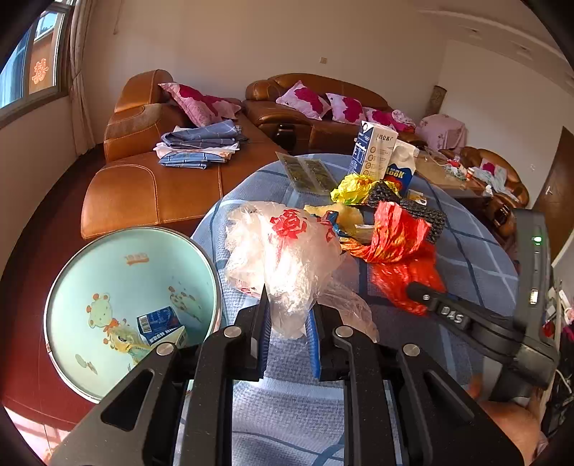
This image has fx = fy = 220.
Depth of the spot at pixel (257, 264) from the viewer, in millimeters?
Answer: 114
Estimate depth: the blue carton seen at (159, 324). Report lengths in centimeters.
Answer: 29.6
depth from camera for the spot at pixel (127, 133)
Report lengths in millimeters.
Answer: 813
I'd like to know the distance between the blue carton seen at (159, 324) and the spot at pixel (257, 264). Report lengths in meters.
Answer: 0.295
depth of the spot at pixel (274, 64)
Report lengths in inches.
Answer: 79.8
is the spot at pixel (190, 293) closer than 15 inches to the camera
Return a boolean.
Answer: true
